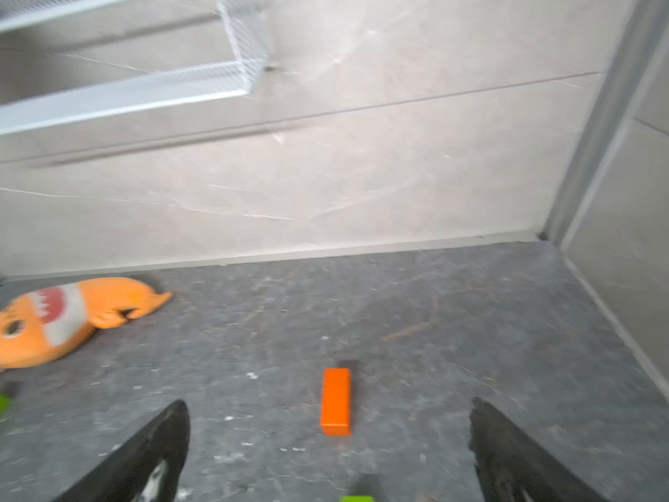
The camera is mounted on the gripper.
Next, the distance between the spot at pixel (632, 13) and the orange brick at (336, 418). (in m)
0.534
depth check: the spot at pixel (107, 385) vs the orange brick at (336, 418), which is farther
spot at pixel (107, 385)
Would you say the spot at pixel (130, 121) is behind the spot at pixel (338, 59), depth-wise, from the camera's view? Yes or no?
Yes.
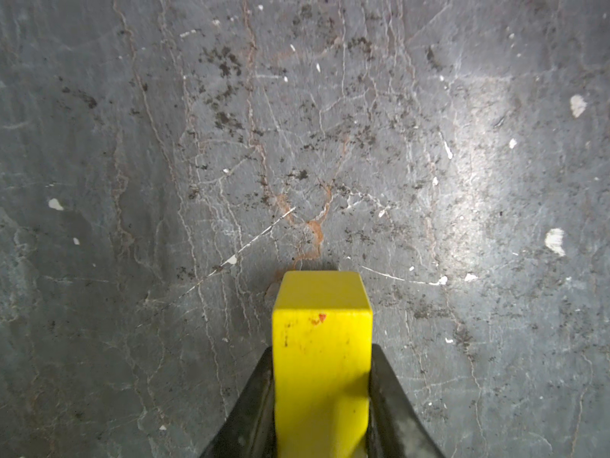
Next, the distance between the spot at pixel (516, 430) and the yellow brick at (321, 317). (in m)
0.134
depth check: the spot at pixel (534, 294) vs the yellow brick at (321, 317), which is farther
spot at pixel (534, 294)
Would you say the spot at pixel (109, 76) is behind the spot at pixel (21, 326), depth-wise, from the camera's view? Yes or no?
No.
